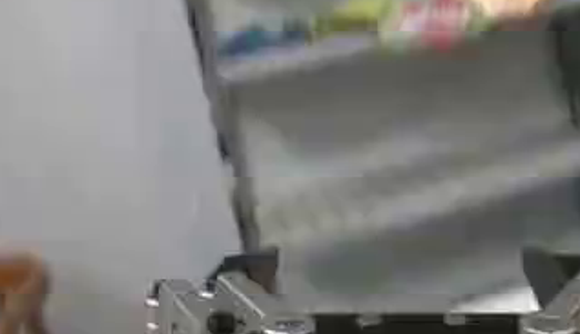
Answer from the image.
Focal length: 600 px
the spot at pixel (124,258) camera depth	1.75 meters
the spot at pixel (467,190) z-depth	1.23 meters
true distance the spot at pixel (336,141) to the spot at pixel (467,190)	0.42 meters
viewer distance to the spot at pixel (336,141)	1.55 meters
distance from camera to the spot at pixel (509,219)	1.59 meters
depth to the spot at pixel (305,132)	1.54 meters
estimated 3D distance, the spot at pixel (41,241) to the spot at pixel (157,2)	0.72 meters
